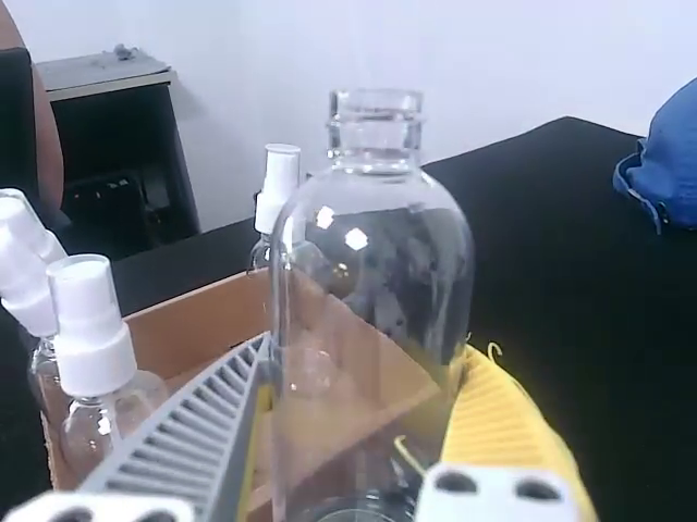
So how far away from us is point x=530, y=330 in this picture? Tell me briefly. Maybe 354 mm.
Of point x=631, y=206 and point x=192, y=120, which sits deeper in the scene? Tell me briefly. Farther: point x=192, y=120
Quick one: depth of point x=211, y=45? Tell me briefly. Its depth is about 1453 mm.
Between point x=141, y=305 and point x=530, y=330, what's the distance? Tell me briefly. Best guess: 303 mm.
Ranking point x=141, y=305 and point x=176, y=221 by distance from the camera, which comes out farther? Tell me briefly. Point x=176, y=221 is further.
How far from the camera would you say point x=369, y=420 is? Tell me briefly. Its depth is about 107 mm.
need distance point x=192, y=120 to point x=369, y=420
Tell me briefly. My estimate is 1618 mm.
